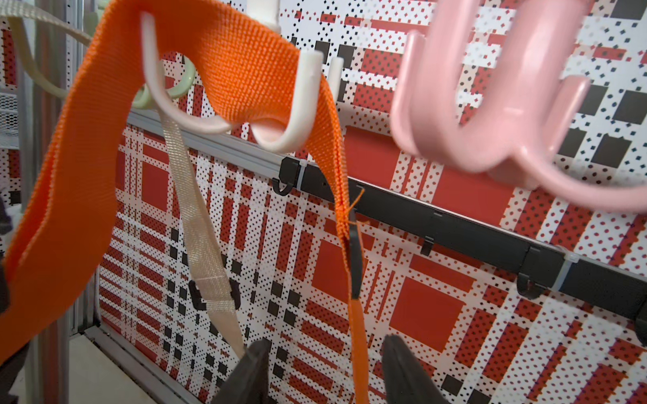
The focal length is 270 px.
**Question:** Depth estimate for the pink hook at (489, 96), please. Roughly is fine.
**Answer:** 62 mm

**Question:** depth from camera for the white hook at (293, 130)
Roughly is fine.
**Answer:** 96 mm

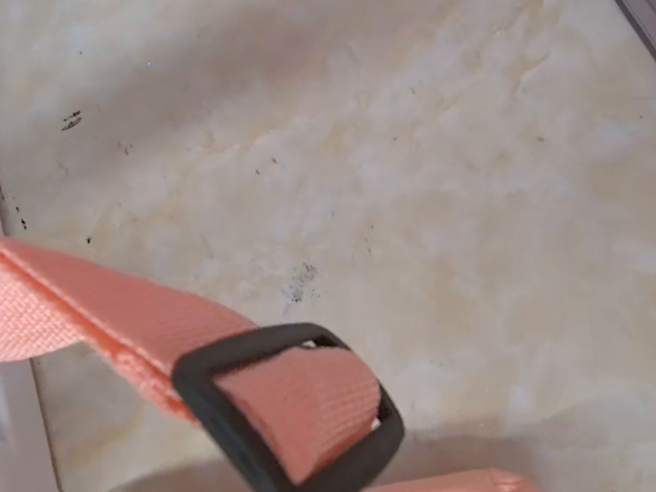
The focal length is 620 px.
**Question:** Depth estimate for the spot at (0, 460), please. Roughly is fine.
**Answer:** 293 mm

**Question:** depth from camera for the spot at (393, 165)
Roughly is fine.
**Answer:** 338 mm

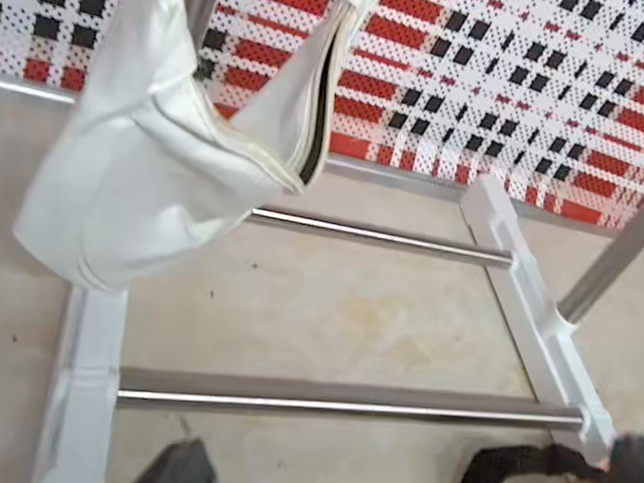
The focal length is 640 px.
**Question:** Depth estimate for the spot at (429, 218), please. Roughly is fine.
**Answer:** 687 mm

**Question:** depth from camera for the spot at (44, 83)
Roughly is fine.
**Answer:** 608 mm

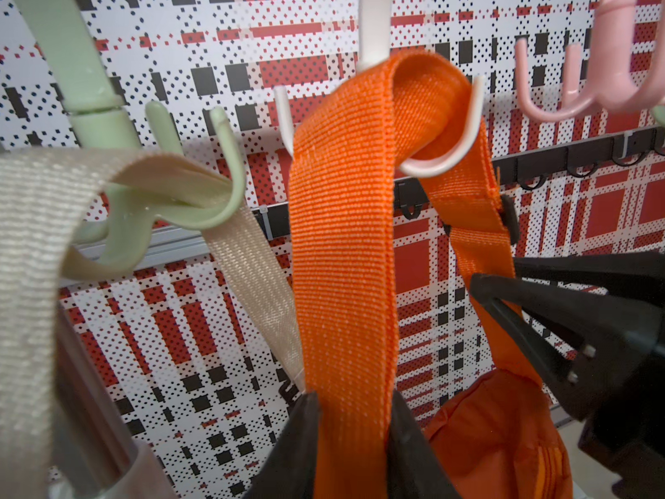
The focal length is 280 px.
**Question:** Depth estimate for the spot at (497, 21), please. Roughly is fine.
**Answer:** 318 mm

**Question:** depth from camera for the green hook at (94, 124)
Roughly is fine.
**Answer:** 87 mm

